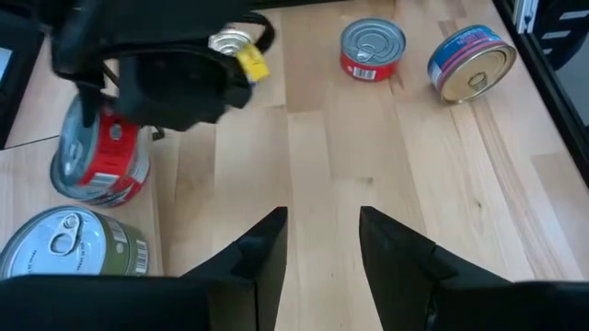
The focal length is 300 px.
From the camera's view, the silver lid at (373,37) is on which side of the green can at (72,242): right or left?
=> right
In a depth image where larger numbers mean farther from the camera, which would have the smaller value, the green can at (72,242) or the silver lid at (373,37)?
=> the green can
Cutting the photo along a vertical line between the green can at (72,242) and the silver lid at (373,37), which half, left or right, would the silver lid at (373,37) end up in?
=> right
